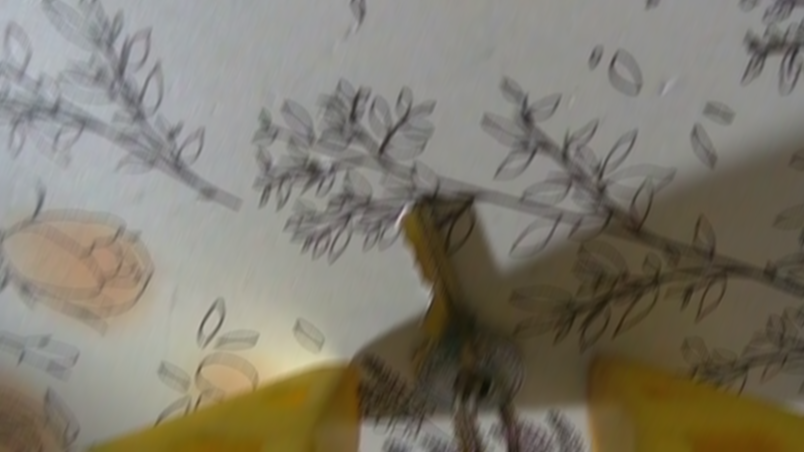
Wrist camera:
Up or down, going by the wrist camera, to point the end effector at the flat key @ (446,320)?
up
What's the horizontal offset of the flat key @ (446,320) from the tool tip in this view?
0.4 cm left
